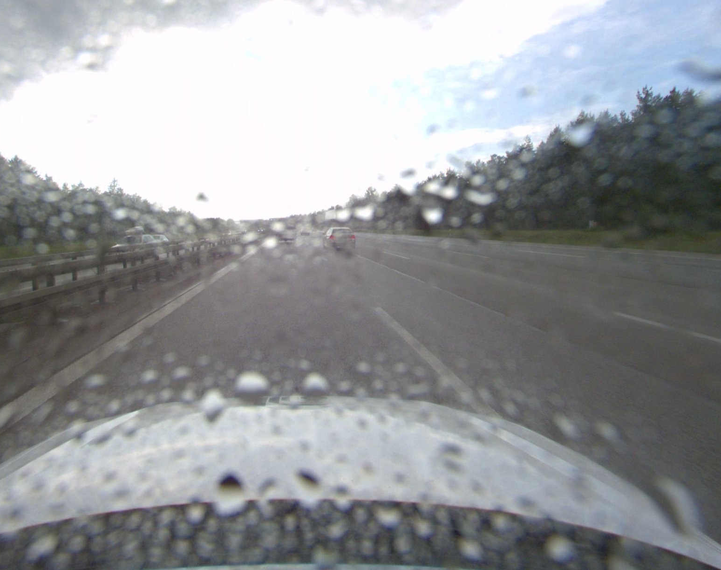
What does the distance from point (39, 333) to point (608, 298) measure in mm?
10266

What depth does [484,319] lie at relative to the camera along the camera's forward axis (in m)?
7.76

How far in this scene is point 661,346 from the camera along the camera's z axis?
628cm

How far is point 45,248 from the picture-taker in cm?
5840

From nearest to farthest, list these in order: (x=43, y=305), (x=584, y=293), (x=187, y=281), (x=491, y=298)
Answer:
(x=43, y=305), (x=491, y=298), (x=584, y=293), (x=187, y=281)

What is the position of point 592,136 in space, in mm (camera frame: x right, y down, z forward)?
(26508, -17586, 56878)

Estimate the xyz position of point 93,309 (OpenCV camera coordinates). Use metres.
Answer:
(-5.19, 0.49, 8.12)

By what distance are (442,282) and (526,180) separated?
5400 cm

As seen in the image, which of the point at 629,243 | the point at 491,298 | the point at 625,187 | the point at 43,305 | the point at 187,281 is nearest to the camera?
the point at 43,305

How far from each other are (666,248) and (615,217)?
33.3 metres

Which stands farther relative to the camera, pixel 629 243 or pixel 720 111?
pixel 720 111

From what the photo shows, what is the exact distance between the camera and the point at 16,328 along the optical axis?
6.54 metres

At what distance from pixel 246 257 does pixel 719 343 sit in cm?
1950

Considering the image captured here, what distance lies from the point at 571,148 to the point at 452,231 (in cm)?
1689

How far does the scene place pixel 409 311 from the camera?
8.32m

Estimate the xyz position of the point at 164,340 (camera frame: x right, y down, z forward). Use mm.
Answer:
(-2694, 752, 5911)

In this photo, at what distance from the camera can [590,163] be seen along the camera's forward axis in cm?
5058

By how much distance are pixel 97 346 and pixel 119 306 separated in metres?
3.36

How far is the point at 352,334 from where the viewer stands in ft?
21.3

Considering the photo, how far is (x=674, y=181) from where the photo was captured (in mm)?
42801

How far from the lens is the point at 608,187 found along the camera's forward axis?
163ft

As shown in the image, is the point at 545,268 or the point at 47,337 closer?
the point at 47,337

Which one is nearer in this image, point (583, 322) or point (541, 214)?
point (583, 322)
